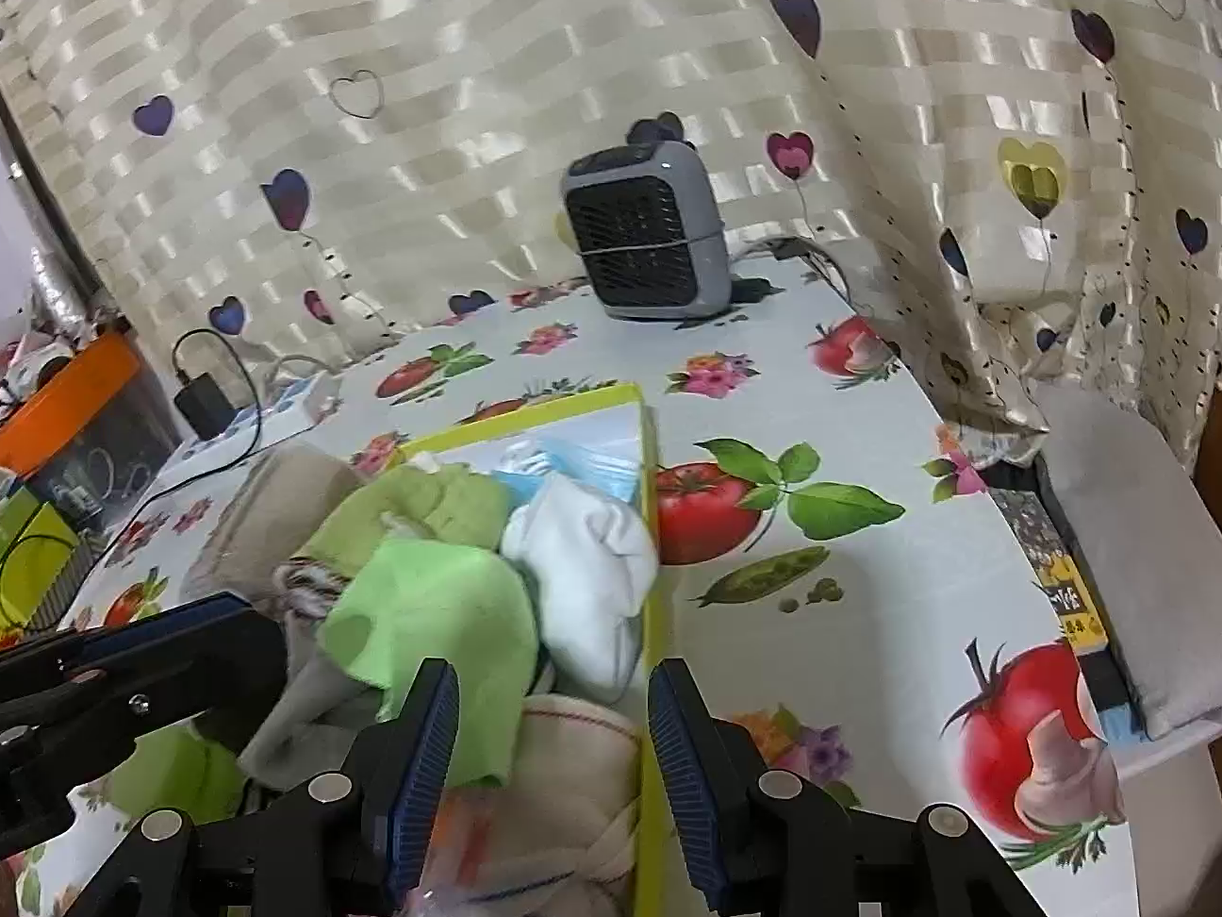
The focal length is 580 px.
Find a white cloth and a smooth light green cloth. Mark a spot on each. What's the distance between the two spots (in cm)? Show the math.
White cloth: pixel (586, 549), depth ~ 18.5 cm
Smooth light green cloth: pixel (422, 601), depth ~ 16.5 cm
Offset in the image plane ~ 5.0 cm
Depth offset = 18.5 - 16.5 = 2.0 cm
Straight-line distance = sqrt(offset in the image plane**2 + depth offset**2) = sqrt(5.0**2 + 2.0**2) = 5.4 cm
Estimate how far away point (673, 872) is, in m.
0.151
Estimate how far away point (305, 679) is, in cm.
16.6
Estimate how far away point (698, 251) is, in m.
0.350
